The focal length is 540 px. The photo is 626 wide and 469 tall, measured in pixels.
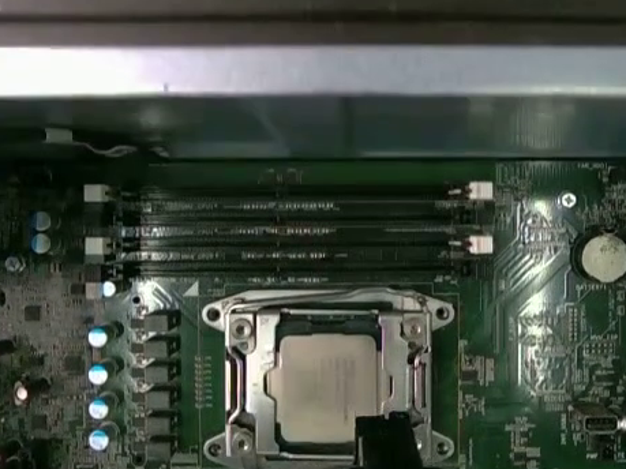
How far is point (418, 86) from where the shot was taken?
73 mm

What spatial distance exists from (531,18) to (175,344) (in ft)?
0.631

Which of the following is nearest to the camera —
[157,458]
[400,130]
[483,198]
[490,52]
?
[490,52]

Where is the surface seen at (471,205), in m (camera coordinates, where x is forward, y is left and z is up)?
(0.206, -0.061, 0.011)

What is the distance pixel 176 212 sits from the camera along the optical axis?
0.736 feet

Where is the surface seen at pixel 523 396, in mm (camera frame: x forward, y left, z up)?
(219, -87, -67)

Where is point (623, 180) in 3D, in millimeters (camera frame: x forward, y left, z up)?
(215, -129, 22)

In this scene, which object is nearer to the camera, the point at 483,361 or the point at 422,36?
the point at 422,36

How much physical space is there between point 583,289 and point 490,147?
0.252ft

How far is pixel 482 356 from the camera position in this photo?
220mm

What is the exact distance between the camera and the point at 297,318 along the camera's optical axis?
220 millimetres

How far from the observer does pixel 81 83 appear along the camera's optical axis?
7.6cm

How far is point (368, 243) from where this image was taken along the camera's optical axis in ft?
0.721

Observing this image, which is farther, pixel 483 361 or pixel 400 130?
pixel 483 361

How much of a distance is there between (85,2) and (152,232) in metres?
0.157

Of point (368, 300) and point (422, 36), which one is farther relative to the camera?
point (368, 300)

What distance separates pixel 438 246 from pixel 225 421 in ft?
0.366

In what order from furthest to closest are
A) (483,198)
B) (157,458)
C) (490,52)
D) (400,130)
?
1. (157,458)
2. (483,198)
3. (400,130)
4. (490,52)

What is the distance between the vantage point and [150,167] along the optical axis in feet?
0.740

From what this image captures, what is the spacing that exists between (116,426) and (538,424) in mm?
174

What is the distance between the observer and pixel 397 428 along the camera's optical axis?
139mm

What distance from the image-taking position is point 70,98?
0.077 m

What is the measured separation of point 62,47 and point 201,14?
2.0 cm
